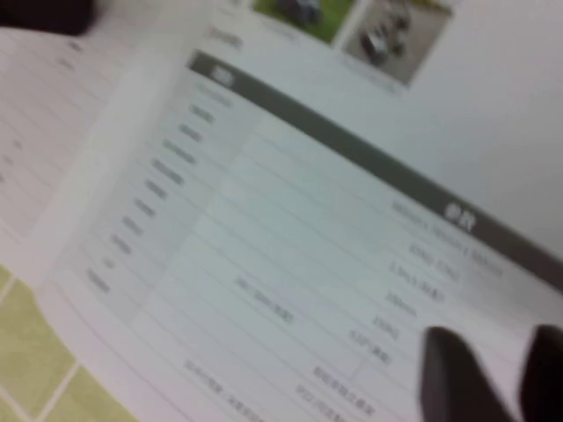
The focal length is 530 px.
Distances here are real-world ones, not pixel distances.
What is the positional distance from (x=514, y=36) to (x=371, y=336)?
10.1cm

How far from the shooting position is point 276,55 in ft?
0.620

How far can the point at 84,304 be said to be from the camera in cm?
20.7

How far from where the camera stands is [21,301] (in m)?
0.221

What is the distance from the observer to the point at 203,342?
0.187m

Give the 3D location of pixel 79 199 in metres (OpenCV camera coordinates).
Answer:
(-0.080, -0.010, 0.215)

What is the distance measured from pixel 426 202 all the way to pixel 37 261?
155 millimetres

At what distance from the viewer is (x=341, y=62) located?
18.0 cm

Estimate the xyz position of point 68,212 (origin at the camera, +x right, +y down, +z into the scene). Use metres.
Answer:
(-0.085, -0.004, 0.217)

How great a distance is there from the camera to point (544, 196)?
155 mm

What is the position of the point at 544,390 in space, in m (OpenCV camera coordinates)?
(0.056, 0.036, 0.115)

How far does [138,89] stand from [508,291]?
151 mm

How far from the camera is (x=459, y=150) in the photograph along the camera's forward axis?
0.164m

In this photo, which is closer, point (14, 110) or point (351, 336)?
point (351, 336)

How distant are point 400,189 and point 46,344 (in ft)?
0.493

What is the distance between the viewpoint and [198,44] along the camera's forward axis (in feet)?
0.662

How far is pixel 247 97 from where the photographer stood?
19.1 cm

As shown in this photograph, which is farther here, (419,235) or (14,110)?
(14,110)

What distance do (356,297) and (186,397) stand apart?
0.070 meters

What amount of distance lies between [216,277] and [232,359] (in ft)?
0.094
